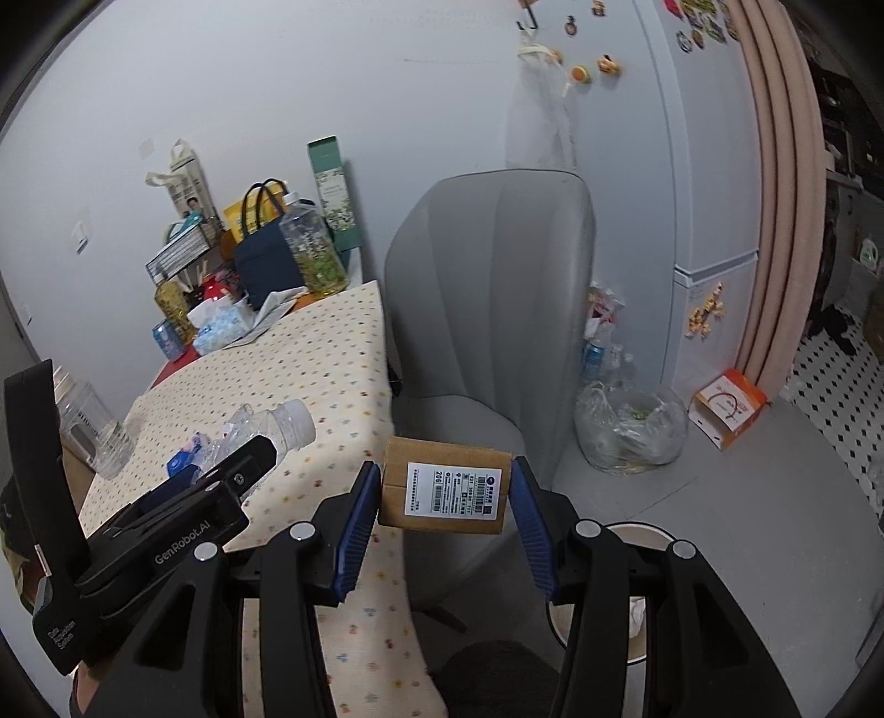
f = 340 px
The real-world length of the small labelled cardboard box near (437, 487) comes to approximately 4.3 centimeters.
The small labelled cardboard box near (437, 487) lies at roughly 11.1 centimeters from the camera.
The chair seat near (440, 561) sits 49.8 centimeters from the camera.
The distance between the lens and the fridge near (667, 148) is 51.0 centimeters.
